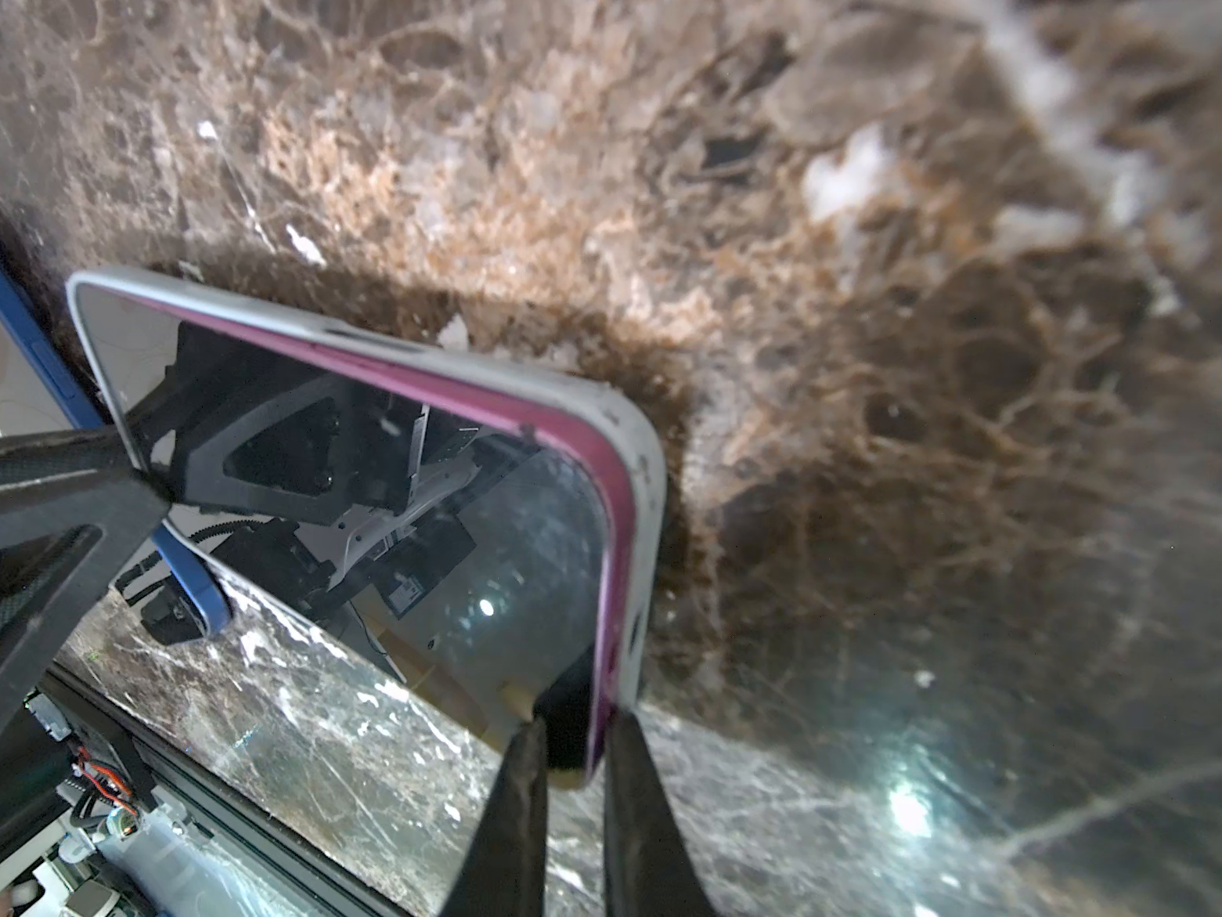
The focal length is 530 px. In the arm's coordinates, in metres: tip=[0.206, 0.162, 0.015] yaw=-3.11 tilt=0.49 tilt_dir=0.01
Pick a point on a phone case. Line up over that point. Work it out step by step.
Phone case: pixel (574, 416)
Where the gripper would land: (572, 742)
Error right in the image: about -0.003 m
Error up in the image: about 0.056 m
Image right, in the arm's axes = (cos(yaw), sin(yaw)) = (cos(-3.11), sin(-3.11)) = (-1.000, -0.032)
Image up, in the arm's axes = (-sin(yaw), cos(yaw)) = (0.032, -1.000)
Move = error right * image right + error up * image up = -0.003 * (-1.000, -0.032) + 0.056 * (0.032, -1.000) = (0.005, -0.056) m
New position = tip + move = (0.206, 0.162) + (0.005, -0.056) = (0.211, 0.106) m
Distance to move = sqrt(0.005^2 + (-0.056)^2) = 0.056 m
Lined up to begin with (within 0.02 m)? 0.056 >= 0.02, so no
